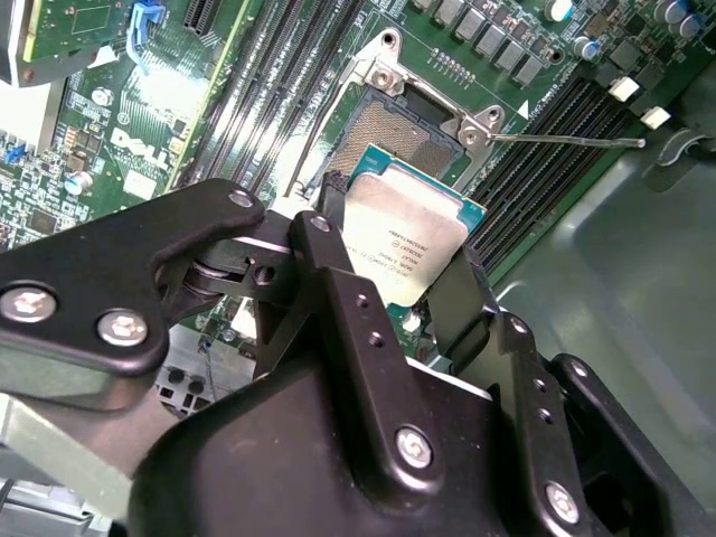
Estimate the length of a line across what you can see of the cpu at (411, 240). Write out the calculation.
Actual size ≈ 4.1 cm
Edge pixels: (344, 202), (448, 262)
Size in the image = √((448 - 344)² + (262 - 202)²) = 120 px
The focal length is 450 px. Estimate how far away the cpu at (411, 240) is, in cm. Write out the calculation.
Distance = focal length × actual size / size in the image = 450 × 4.1 / 120 = 15.4 cm
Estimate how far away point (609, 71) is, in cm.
16.6
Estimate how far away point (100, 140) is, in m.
0.20
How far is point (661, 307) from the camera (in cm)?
16.2
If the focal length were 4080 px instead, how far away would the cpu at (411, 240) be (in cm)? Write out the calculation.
Distance = focal length × actual size / size in the image = 4080 × 4.1 / 120 = 139.4 cm
